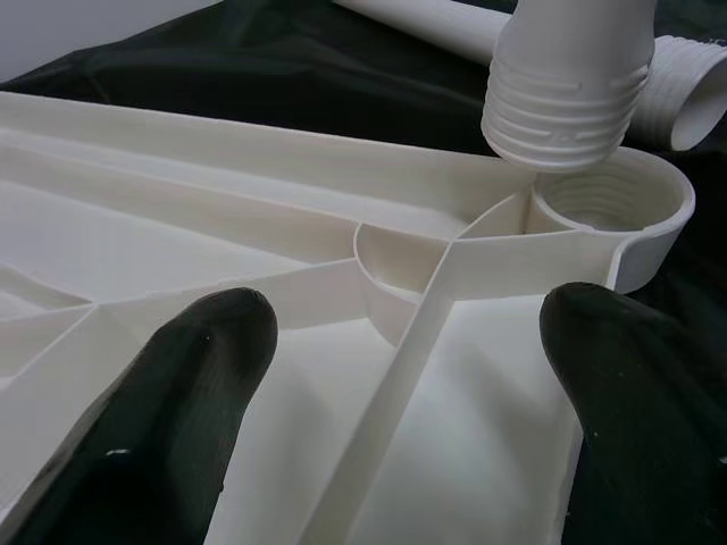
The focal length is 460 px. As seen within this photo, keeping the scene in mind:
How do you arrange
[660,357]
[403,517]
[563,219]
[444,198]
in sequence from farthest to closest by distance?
[444,198]
[563,219]
[403,517]
[660,357]

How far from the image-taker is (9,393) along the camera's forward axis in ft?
0.493

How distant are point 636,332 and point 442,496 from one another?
81mm

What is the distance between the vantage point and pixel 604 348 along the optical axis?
0.077 metres

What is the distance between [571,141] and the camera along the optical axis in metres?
0.151

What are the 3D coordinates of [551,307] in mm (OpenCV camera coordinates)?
(38, 7, 95)

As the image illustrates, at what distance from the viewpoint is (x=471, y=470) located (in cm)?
13.2

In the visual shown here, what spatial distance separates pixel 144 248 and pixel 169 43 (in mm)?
256

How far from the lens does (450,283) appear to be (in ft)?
0.551

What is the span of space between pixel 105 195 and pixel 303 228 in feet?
0.437

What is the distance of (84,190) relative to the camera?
264mm

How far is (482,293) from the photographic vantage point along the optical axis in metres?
0.171

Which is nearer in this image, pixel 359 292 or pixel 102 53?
pixel 359 292

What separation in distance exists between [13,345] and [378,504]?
0.534ft

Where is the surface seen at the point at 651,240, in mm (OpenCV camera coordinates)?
(95, -11, 153)

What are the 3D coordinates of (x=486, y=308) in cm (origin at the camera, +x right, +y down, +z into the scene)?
(4.3, 1.3, 16.9)

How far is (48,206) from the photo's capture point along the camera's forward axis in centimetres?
26.8

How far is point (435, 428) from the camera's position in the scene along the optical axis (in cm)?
14.3

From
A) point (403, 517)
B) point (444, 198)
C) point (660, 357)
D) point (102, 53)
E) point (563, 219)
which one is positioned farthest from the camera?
point (102, 53)

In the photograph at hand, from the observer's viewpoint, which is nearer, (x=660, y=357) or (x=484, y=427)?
(x=660, y=357)

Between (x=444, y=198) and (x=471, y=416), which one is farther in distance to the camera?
(x=444, y=198)

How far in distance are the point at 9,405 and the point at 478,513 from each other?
0.151 meters
